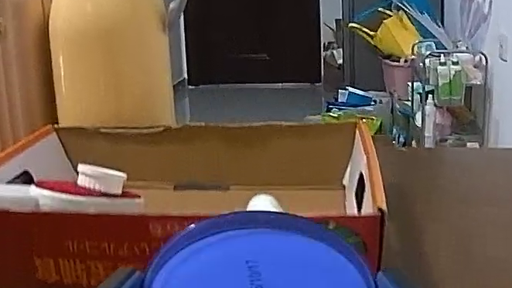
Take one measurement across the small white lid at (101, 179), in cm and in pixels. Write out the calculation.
Actual size ≈ 3.9 cm
Edge pixels: (77, 173), (124, 185)
Size in pixels = √((124 − 77)² + (185 − 173)²) = 49 px
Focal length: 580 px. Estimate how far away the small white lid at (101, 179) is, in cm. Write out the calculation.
Distance = focal length × actual size / size in pixels = 580 × 3.9 / 49 = 46.2 cm
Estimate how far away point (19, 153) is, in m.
0.517
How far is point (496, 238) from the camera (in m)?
0.454
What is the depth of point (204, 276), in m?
0.144
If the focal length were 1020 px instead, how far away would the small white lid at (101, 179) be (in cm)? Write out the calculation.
Distance = focal length × actual size / size in pixels = 1020 × 3.9 / 49 = 81.2 cm
